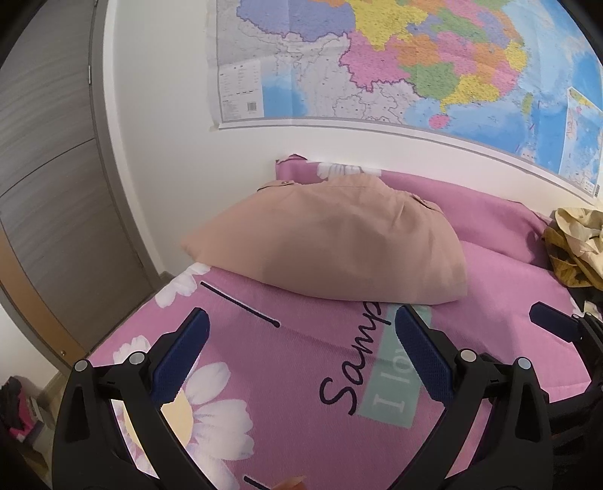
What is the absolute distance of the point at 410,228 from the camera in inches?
9.86

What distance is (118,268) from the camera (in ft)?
3.03

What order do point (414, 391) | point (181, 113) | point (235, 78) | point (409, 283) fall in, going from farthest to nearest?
1. point (181, 113)
2. point (235, 78)
3. point (409, 283)
4. point (414, 391)

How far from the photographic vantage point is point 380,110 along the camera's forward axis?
34.3 centimetres

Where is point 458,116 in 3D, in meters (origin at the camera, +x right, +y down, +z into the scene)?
(0.259, -0.214, 0.280)

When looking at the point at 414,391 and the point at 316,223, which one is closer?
the point at 414,391

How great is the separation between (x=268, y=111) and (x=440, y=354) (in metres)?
0.51

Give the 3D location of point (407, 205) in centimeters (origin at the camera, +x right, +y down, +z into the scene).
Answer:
(14.6, -5.5, 30.1)

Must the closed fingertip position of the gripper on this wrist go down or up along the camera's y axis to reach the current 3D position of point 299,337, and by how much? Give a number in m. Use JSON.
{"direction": "down", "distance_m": 0.053}

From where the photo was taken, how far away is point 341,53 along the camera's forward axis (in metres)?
0.31

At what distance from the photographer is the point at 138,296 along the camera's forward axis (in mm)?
1058

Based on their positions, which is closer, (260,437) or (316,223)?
(260,437)

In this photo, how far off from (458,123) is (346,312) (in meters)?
0.35

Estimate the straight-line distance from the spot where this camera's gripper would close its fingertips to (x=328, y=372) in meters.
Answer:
0.09

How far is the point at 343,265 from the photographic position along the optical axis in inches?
9.20

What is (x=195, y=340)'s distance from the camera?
0.09m

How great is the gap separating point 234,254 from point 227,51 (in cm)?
48.2

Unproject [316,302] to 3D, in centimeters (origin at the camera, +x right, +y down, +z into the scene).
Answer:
(1.4, 6.1, 24.1)

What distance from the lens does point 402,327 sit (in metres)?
0.10

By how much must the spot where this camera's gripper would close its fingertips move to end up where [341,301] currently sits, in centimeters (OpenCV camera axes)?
(4.1, 2.6, 11.0)

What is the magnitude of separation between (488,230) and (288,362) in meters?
0.40

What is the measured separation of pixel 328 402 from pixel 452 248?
23.2 cm

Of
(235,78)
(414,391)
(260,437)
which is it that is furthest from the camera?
(235,78)

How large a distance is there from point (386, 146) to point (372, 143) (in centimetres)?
2.7

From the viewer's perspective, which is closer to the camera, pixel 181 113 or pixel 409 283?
pixel 409 283

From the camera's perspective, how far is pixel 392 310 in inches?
8.86

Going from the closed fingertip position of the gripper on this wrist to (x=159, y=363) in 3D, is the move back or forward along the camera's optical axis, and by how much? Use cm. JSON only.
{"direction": "back", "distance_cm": 6.9}
